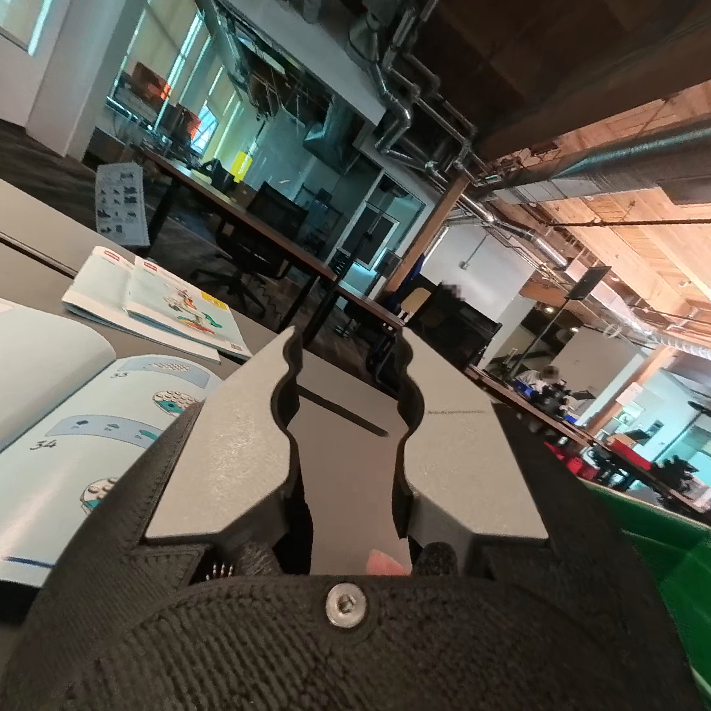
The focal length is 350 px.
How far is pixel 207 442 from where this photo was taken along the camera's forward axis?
8.1 cm

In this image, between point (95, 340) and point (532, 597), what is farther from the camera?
point (95, 340)

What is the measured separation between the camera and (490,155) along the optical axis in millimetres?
4465

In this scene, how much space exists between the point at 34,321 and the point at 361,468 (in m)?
0.263

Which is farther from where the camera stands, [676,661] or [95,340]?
[95,340]

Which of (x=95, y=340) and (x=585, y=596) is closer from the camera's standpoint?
(x=585, y=596)

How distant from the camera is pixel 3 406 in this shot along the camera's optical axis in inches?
6.22

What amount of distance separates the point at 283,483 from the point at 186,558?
0.81 inches

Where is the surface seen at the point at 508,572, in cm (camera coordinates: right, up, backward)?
(2.5, -3.6, -5.7)

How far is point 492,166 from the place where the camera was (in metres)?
4.656

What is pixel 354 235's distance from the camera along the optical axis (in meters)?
4.024

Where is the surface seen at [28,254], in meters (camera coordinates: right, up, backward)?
(-0.288, 0.088, -0.304)

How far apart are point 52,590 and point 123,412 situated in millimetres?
145

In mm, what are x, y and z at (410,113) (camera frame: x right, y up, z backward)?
(641, 2913, -4301)

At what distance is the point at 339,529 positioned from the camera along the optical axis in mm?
231

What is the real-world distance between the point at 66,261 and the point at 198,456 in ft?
1.208

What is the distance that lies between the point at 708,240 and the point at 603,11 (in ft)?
9.965

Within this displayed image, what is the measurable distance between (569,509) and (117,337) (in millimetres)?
310

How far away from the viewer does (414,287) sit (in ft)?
8.347

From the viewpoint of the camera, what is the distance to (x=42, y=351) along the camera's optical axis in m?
0.197

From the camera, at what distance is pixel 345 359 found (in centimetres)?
364.2
